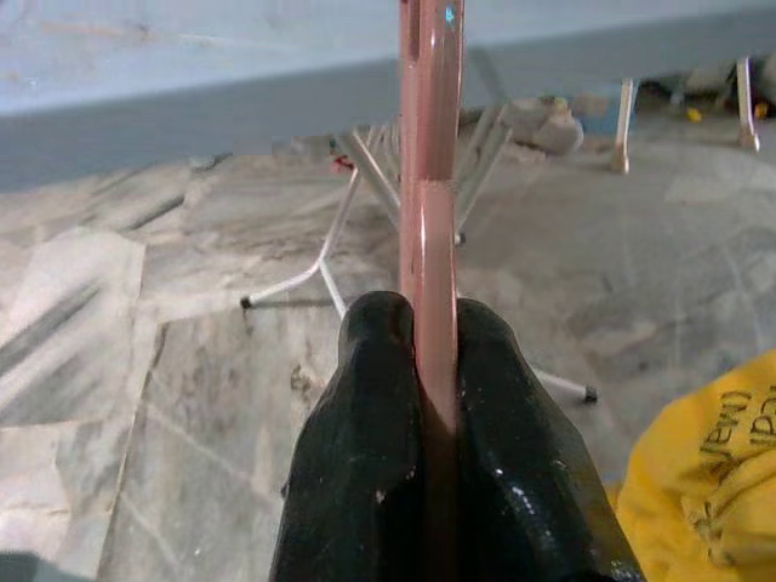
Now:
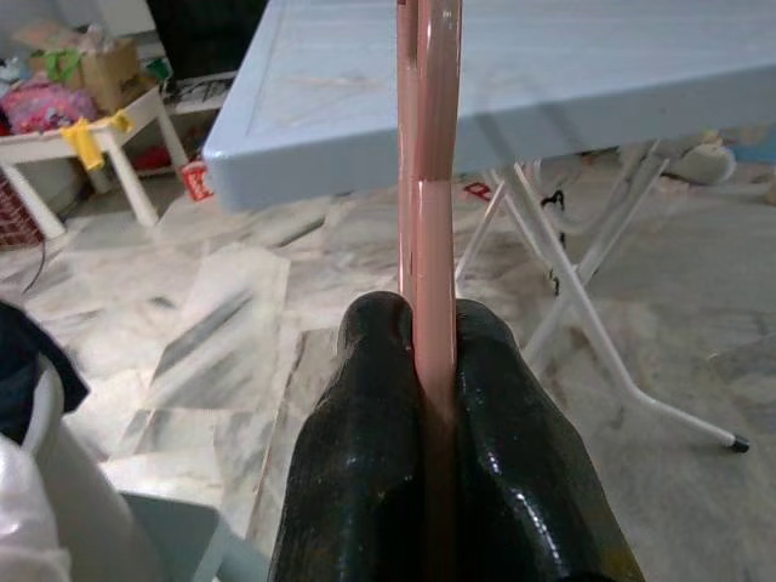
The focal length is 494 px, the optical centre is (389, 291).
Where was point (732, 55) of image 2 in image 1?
[552, 21]
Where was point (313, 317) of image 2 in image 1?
[174, 306]
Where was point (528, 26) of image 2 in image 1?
out of view
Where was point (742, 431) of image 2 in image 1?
[592, 382]
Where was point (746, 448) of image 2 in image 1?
[595, 398]
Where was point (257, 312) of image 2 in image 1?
[107, 305]
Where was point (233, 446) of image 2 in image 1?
[81, 462]
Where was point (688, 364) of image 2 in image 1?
[547, 325]
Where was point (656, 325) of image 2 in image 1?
[519, 290]
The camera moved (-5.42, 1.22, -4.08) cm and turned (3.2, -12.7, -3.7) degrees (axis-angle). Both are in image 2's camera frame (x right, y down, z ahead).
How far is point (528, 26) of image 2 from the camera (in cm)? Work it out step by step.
In image 1: out of view, so can't triangulate
Depth ≈ 52.5 cm
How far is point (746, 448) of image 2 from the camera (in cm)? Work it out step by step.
In image 1: (595, 398)
Lens distortion: small
With the camera's turn undone = (595, 398) rotated by (-3.2, 12.7, 3.7) degrees = (734, 462)
Disparity in y = 462 − 448 = 14 px
Pixels from centre = 462 − 291 = 171 px
Depth = (focal length × move down − pixels from centre × move ahead) ÷ disparity = (494 × 1.22 − 171 × (-4.08)) ÷ 14 = (602.68 − (-697.68)) ÷ 14 = 1300.36 ÷ 14 = 92.9 cm
